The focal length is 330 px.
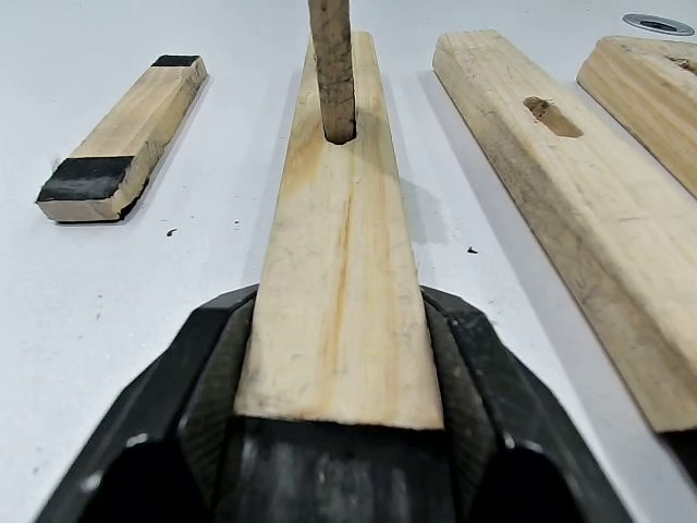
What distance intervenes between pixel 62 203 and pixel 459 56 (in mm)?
210

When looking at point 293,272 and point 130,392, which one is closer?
point 130,392

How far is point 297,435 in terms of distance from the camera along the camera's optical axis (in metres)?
0.07

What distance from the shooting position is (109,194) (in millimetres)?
125

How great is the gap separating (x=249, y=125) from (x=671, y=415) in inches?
8.13

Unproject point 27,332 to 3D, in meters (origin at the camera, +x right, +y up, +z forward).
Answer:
(-0.101, -0.017, 0.102)

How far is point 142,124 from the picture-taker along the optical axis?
6.15 inches

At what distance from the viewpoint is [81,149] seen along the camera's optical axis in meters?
0.14

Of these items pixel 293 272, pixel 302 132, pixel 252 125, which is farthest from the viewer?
pixel 252 125

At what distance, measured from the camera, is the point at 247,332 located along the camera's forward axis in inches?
3.08

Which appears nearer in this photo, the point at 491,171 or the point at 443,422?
the point at 443,422

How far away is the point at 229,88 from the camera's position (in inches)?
8.39

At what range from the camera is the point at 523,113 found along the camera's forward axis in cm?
14.7

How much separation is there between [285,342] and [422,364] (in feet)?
0.10

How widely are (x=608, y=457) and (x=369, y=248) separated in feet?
0.26

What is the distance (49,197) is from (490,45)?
0.791 ft

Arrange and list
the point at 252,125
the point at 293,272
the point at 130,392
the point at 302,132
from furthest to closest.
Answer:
the point at 252,125 > the point at 302,132 > the point at 293,272 > the point at 130,392

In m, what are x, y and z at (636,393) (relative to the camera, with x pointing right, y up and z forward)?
(0.075, -0.030, 0.086)

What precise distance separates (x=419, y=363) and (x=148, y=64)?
0.932 ft

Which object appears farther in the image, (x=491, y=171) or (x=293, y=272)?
(x=491, y=171)

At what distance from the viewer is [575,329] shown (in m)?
0.10

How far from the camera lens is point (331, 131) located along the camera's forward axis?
0.12 metres

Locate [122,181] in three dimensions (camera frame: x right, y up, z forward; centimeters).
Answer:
(-9.0, 3.9, 13.1)
